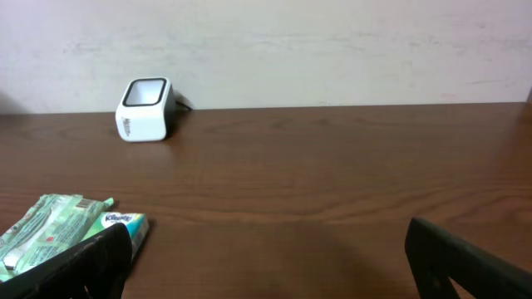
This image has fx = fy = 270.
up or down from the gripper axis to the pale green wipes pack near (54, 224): down
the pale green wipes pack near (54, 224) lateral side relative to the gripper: left
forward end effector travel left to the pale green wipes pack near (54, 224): 15.2 cm
